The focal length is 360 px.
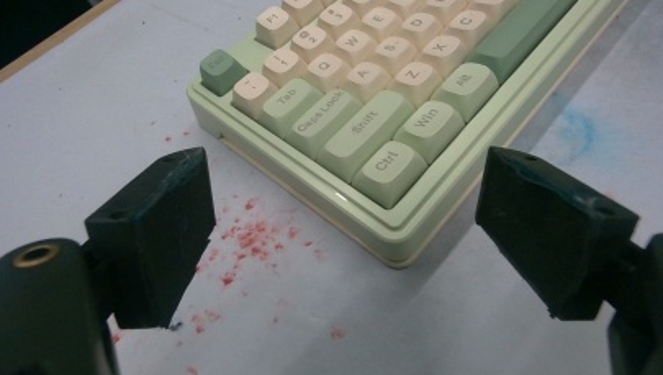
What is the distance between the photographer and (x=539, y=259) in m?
0.080

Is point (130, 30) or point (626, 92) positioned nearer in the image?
point (626, 92)

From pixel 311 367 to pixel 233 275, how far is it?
5.1 centimetres

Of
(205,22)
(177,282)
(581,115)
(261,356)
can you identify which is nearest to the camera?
(177,282)

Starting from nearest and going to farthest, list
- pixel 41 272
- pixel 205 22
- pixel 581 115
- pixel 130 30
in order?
1. pixel 41 272
2. pixel 581 115
3. pixel 205 22
4. pixel 130 30

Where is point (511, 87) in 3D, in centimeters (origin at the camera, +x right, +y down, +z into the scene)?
(7.0, -3.9, 13.8)

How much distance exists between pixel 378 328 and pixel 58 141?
249 millimetres

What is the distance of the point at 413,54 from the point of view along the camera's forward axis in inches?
6.13

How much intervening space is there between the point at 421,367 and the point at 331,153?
0.078 meters

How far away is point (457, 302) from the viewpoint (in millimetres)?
121

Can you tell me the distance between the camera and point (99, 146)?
0.225 meters

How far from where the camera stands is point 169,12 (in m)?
0.309

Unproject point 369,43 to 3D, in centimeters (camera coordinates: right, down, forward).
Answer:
(1.7, -6.6, 16.3)

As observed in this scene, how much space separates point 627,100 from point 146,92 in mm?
272

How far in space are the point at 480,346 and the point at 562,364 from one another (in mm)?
22

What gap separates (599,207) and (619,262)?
0.011m

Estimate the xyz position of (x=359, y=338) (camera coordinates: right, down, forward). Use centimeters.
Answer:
(1.0, 5.2, 12.2)

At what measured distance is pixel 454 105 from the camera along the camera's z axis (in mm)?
135

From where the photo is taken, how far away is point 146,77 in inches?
10.13

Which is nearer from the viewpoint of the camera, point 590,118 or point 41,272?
point 41,272

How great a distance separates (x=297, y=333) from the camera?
0.128m

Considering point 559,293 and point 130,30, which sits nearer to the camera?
point 559,293

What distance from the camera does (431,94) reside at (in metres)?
0.143
